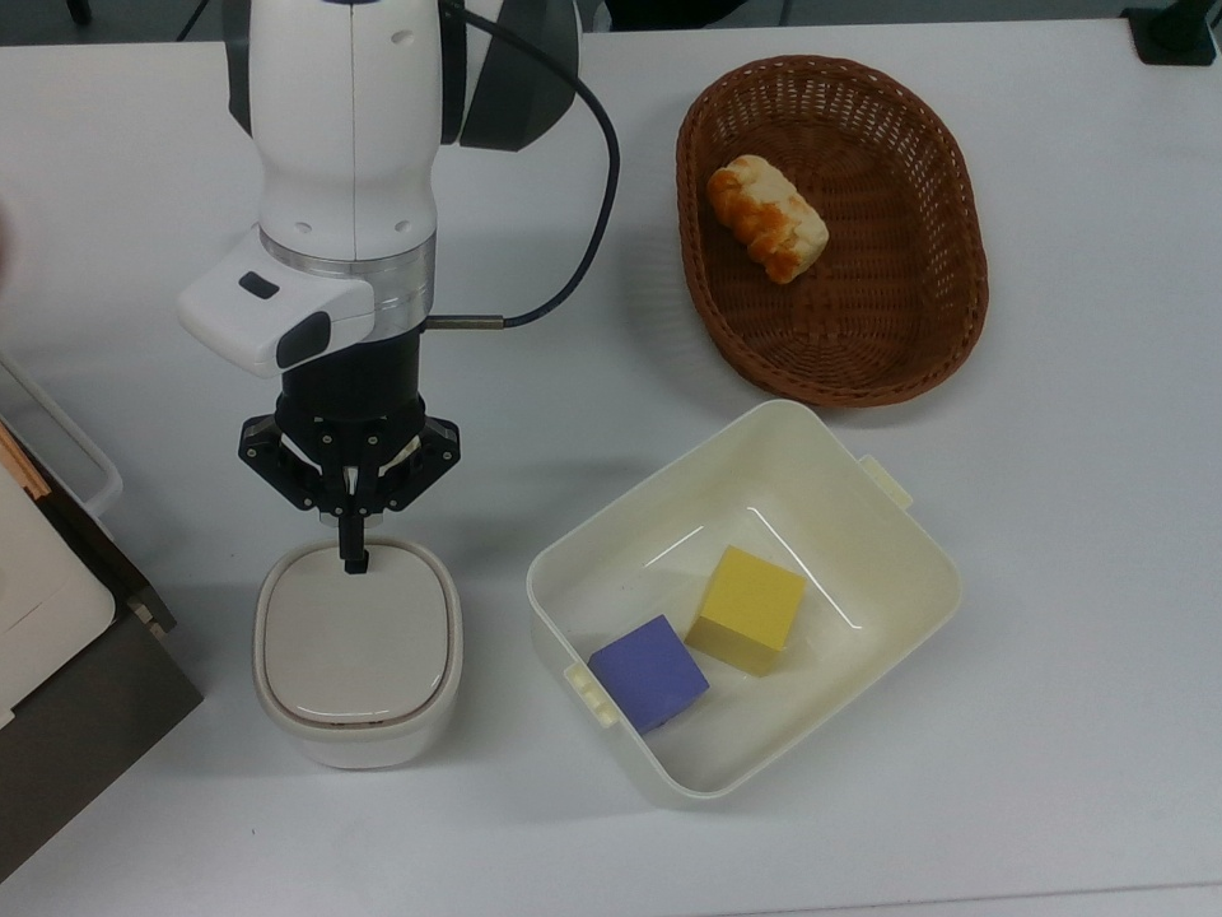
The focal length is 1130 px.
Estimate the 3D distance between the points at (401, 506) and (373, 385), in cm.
10.9
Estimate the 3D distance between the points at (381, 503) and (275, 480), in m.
0.065
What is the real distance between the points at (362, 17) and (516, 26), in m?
0.121
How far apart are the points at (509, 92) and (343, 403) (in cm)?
17.9
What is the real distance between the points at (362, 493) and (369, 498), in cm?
0.6
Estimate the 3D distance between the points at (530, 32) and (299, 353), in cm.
19.6
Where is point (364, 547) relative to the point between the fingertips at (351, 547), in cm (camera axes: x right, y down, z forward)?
0.9, -0.1, -0.9
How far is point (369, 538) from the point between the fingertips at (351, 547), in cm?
2.0
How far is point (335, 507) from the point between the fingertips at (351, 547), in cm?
4.8
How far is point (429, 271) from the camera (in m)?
0.562
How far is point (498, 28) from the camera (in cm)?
55.7
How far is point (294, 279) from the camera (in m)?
0.533
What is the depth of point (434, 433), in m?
0.647
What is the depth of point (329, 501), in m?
0.667
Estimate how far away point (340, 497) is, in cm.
66.5
